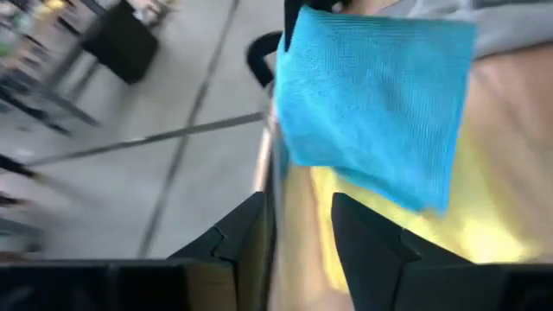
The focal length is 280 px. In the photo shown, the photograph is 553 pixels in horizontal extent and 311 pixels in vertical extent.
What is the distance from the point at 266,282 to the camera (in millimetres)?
262

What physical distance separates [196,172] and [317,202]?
5.095 feet

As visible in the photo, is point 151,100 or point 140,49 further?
point 140,49

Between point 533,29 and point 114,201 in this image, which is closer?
point 533,29

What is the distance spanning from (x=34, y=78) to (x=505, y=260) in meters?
3.494

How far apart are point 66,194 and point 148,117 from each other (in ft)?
3.044

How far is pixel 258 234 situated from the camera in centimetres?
8.5

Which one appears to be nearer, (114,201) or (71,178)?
(114,201)

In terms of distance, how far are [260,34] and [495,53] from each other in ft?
7.350

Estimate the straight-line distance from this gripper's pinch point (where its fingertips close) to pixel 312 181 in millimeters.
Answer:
192

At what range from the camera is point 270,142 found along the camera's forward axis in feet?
1.186

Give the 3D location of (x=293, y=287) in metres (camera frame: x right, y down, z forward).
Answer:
(0.014, 0.120, 0.258)

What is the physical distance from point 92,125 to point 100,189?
3.513 feet

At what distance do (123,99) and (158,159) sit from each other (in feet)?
4.140

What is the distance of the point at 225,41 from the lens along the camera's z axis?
2.519 metres

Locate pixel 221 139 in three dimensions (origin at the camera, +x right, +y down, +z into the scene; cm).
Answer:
(-36.6, -11.7, 180.4)

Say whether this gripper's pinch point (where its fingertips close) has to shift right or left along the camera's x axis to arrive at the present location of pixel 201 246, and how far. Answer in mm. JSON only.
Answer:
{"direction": "left", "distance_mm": 28}

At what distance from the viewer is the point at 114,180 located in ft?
6.931

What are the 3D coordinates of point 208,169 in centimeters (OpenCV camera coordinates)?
(-42.5, 7.3, 170.5)

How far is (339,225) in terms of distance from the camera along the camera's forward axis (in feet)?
0.307

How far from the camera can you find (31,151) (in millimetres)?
3182

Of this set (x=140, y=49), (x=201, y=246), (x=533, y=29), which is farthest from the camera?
(x=140, y=49)

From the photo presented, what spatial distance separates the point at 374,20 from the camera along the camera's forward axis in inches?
6.10

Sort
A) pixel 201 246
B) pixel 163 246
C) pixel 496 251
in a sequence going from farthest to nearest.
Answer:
pixel 163 246 > pixel 496 251 > pixel 201 246

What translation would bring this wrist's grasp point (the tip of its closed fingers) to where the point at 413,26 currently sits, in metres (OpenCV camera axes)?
(0.063, -0.090, 0.041)

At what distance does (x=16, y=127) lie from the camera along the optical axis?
3698 millimetres

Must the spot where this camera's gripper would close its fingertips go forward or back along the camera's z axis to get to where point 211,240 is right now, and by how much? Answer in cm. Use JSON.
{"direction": "back", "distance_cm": 4.3}
